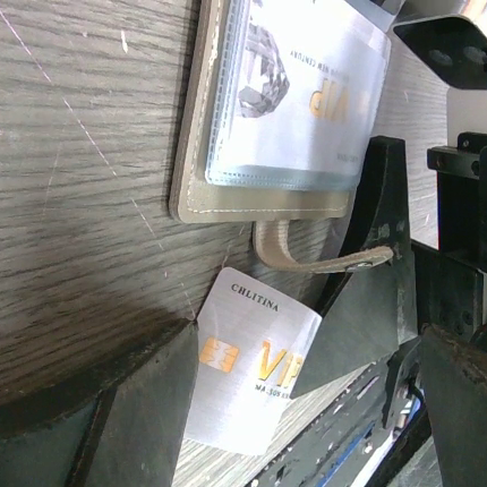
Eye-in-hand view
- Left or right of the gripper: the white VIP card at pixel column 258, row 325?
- Left.
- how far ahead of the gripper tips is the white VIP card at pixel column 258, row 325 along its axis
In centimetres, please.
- 1 cm.
